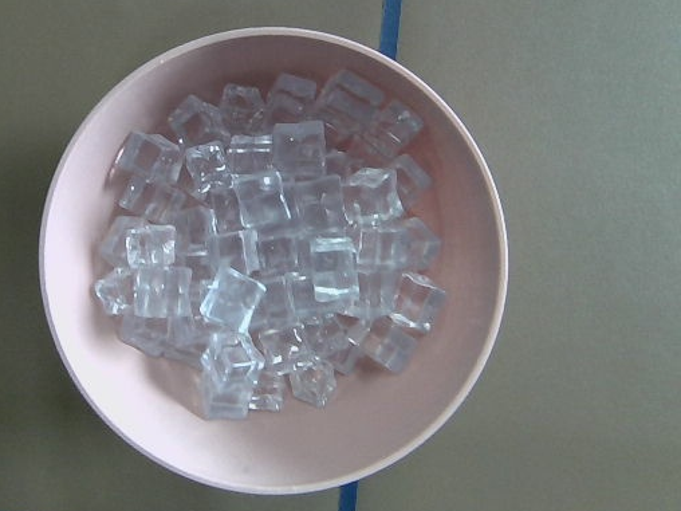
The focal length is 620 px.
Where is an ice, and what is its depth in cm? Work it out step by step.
Pixel: (149, 154)
Edges: (123, 146), (179, 165)
Span in the image = √((179 − 123)² + (165 − 146)²) = 59 px
Physical span ≈ 2.9 cm
Distance from the camera = focal length × physical span / span in the image = 620 × 2.9 / 59 = 30.5 cm
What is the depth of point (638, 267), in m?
0.356
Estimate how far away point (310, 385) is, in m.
0.326
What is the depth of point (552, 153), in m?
0.354
